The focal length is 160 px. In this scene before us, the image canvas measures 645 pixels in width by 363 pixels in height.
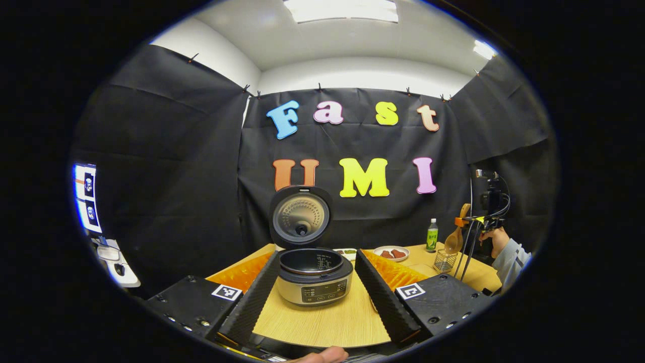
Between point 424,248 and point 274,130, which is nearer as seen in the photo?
point 424,248

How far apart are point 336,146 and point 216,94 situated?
0.964m

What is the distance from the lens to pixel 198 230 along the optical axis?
2.232ft

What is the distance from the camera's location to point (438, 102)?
0.964 metres

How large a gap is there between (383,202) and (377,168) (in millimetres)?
256

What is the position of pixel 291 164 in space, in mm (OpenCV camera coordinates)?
(-194, -138, 1042)

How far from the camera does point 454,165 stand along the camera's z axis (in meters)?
0.909

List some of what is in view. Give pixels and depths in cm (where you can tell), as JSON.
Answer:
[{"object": "wooden spoon", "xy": [453, 241]}, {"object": "green bottle", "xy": [432, 235], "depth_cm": 60.7}, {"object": "rice cooker", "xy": [315, 282], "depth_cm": 30.8}, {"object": "wire chopstick holder", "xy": [445, 261]}]

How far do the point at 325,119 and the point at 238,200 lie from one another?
902 mm

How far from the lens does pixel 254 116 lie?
1105 millimetres

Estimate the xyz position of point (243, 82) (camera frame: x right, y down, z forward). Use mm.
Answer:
(-852, -1244, 1275)

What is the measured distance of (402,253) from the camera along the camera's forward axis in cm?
66.9

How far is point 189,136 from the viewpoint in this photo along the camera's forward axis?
64.4 centimetres

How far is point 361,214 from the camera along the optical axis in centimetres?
98.1

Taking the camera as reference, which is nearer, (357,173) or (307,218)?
(307,218)

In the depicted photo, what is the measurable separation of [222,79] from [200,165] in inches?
29.64

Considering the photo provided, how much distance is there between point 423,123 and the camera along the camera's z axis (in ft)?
3.210

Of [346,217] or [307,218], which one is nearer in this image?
[307,218]
